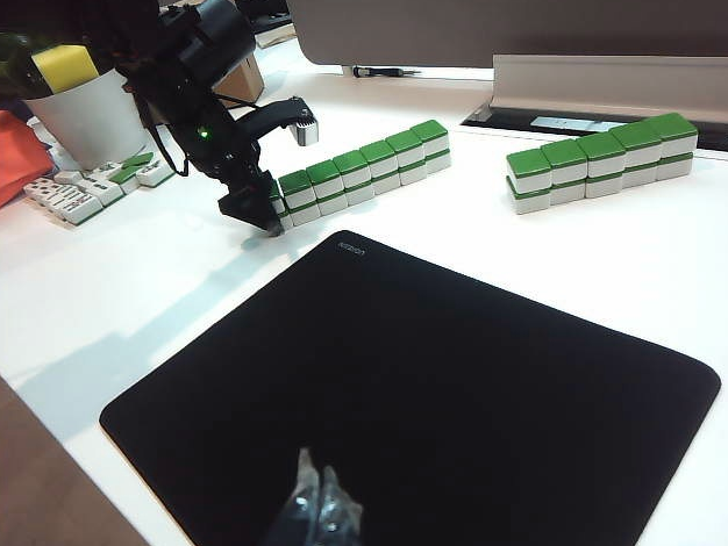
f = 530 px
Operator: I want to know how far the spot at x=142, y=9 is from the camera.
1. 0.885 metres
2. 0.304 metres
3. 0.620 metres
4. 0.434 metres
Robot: 4
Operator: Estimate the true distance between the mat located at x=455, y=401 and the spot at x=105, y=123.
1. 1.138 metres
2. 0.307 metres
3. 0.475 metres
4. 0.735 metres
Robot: 4
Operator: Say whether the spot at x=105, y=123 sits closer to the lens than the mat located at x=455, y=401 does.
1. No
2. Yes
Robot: 1
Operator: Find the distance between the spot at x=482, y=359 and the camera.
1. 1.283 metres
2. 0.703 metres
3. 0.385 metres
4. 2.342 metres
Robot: 3
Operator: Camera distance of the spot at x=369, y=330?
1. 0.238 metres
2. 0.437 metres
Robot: 2
